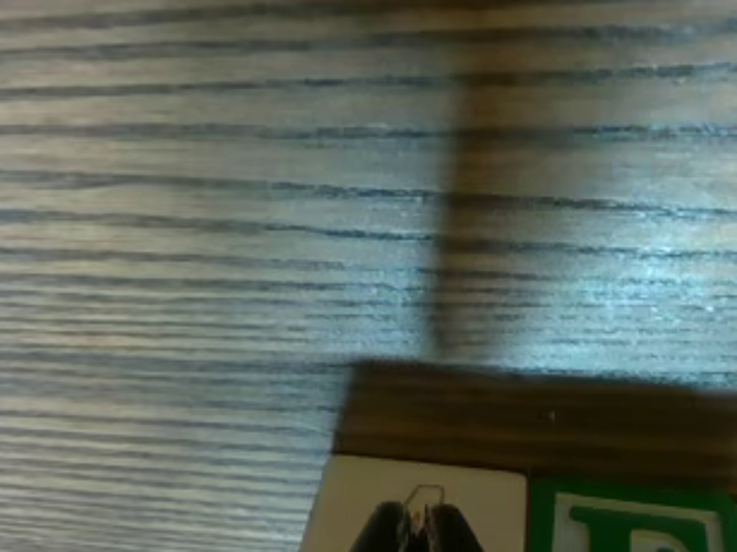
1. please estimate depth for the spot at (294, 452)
4.8 inches
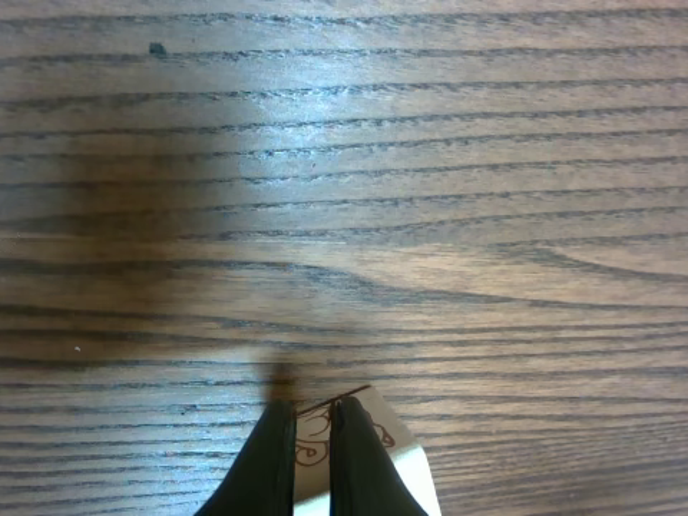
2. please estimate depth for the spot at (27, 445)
4.0 inches
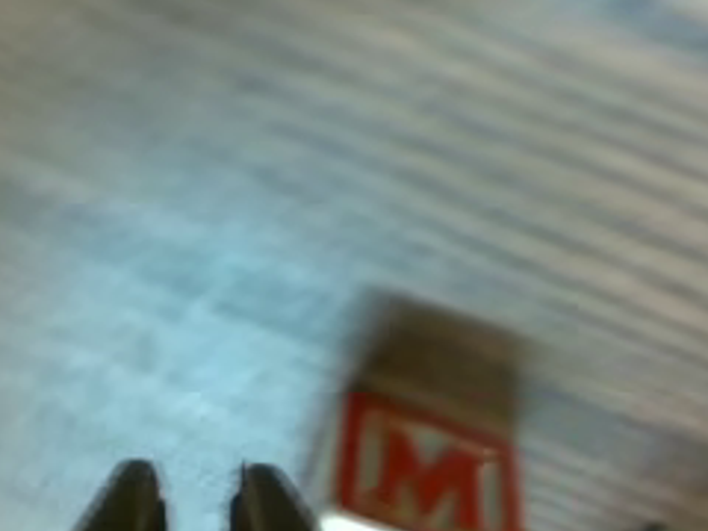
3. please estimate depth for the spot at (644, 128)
5.6 inches
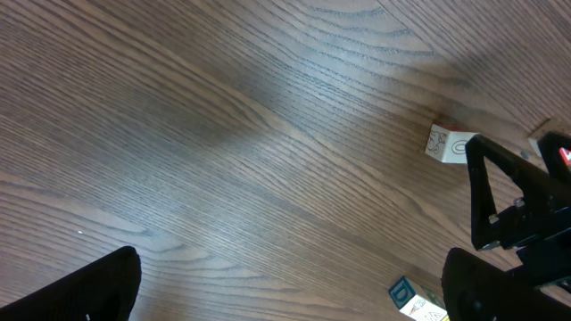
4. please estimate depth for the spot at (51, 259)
11.0 inches
